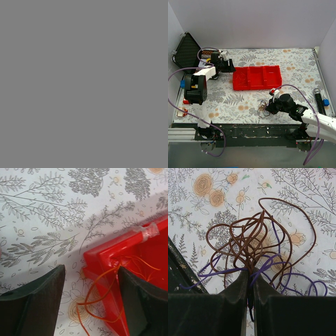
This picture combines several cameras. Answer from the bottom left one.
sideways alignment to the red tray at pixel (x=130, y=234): 43 mm right
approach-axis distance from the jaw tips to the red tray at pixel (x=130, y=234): 29 mm
